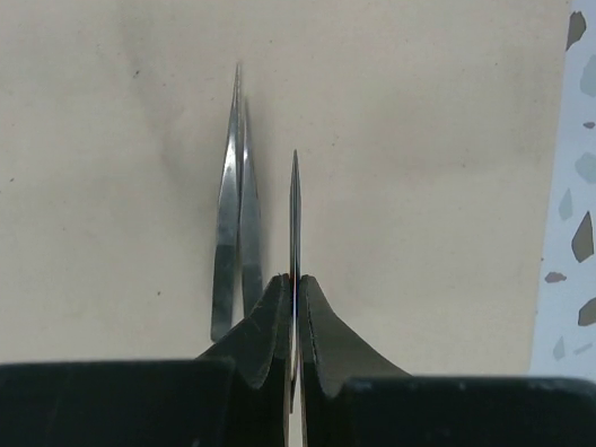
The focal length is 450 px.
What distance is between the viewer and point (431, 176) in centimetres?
20.0

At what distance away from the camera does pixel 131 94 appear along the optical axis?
0.179 meters

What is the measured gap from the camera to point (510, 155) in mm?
198

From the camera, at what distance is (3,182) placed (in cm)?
18.9

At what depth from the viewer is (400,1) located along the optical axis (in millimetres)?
173

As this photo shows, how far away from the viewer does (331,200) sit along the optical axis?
200 millimetres

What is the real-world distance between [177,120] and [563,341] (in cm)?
23.1

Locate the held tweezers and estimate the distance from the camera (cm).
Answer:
(294, 210), 19.9 cm

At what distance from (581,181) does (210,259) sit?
179mm

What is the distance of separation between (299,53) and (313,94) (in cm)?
1.7

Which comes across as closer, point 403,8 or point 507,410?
point 507,410

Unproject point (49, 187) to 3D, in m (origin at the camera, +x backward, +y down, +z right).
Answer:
(-0.191, -0.015, -0.107)

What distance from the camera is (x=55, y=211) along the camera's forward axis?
195mm

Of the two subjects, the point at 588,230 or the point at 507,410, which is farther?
the point at 588,230

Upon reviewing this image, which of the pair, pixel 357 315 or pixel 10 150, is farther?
pixel 357 315

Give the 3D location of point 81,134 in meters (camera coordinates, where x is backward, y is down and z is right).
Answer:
(-0.184, -0.037, -0.089)

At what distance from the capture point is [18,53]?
0.172m

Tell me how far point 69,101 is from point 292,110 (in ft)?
0.296
